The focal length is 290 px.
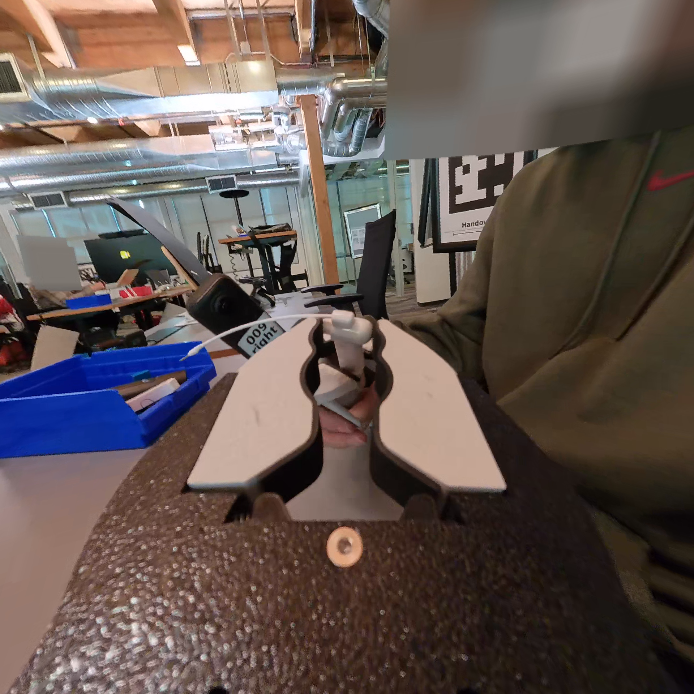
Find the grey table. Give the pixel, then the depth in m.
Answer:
(56,526), 0.309 m

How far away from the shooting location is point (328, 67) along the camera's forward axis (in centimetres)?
312.0

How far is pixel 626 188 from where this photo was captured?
264mm

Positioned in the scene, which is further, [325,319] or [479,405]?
[325,319]

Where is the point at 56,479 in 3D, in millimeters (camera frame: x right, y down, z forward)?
(-385, 175, 386)

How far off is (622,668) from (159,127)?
676.2cm

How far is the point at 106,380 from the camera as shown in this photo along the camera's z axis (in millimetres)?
614

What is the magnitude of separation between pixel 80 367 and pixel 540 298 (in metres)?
0.83

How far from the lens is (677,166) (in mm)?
234

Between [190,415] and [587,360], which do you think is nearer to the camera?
[190,415]

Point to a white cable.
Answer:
[349,352]

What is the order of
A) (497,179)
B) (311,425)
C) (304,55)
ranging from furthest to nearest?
(304,55), (497,179), (311,425)

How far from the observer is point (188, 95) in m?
2.94

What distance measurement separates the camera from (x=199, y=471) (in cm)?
6.5

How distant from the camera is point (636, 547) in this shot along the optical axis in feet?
0.66

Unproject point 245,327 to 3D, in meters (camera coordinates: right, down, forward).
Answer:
(-0.084, -0.016, 0.241)

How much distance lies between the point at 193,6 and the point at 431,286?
13.250 ft

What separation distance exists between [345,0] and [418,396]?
4774 millimetres

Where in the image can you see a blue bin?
(75, 406)

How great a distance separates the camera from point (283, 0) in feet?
9.87
